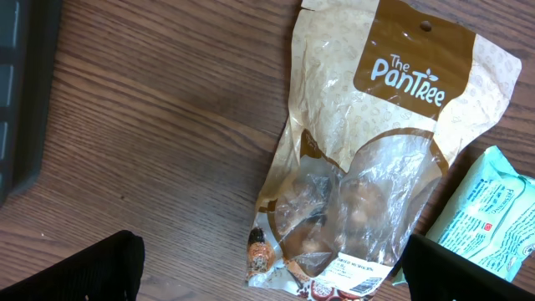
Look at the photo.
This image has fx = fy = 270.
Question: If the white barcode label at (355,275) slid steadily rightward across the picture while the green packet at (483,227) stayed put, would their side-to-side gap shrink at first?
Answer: yes

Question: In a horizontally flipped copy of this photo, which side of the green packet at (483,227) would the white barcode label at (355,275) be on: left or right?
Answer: right

